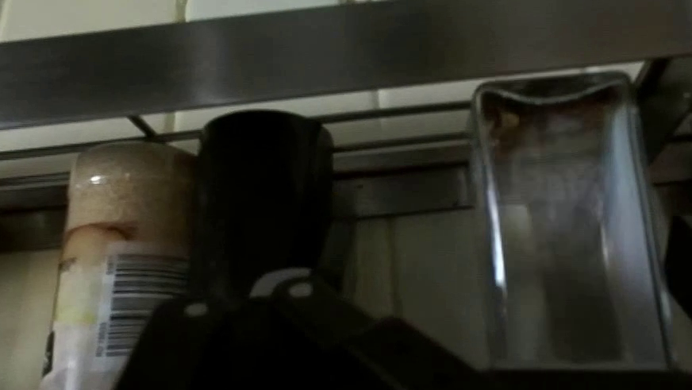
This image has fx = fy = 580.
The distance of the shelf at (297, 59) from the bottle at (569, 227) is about 8.1 centimetres.
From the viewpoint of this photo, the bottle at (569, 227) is 14.6 centimetres away.
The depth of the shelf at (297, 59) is 14.1 centimetres.
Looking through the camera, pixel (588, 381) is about 9.2 centimetres away.
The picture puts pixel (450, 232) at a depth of 21.1 centimetres.
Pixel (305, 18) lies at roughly 14.5 centimetres from the camera.
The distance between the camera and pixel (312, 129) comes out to 16.9 centimetres.
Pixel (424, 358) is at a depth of 9.0 centimetres.
